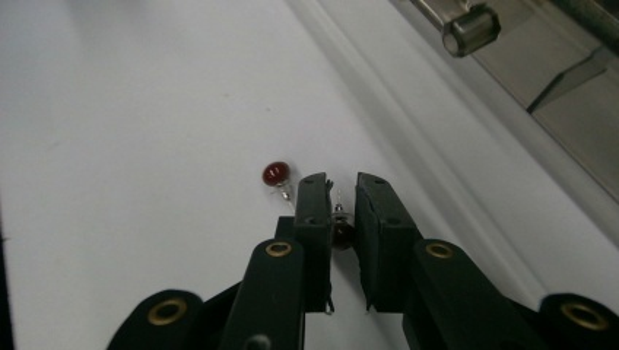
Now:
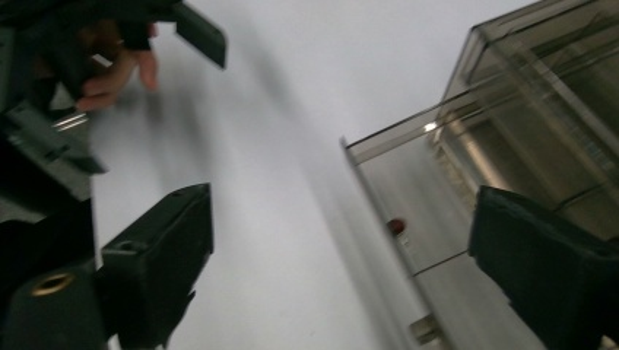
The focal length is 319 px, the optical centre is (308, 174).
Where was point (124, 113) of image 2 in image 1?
out of view
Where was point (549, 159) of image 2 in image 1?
out of view
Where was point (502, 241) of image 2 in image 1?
on the gripper
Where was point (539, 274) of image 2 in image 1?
on the gripper
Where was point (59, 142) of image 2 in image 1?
moved
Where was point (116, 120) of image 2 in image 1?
out of view
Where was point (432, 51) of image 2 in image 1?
out of view
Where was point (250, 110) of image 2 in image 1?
out of view
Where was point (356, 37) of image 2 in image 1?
out of view
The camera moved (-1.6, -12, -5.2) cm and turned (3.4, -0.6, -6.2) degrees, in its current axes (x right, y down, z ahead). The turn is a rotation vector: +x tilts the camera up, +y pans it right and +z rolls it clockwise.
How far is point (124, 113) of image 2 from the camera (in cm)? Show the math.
In image 1: out of view, so can't triangulate
Depth ≈ 29.0 cm
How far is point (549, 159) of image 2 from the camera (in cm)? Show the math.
In image 1: out of view, so can't triangulate
Depth ≈ 13.4 cm
